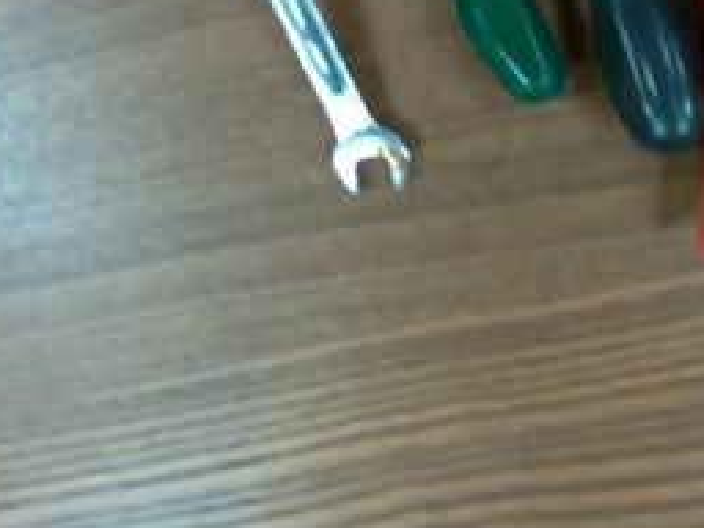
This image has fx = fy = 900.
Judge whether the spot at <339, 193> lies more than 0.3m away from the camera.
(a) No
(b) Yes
(a) No
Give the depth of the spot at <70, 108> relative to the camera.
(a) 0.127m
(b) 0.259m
(b) 0.259m
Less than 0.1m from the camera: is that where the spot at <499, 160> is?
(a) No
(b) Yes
(a) No
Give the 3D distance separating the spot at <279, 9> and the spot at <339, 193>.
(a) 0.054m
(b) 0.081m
(a) 0.054m
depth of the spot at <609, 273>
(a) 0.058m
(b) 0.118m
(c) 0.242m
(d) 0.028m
(c) 0.242m
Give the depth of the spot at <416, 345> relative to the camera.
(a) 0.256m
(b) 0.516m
(a) 0.256m
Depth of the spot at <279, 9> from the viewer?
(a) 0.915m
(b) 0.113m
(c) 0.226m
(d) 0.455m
(c) 0.226m
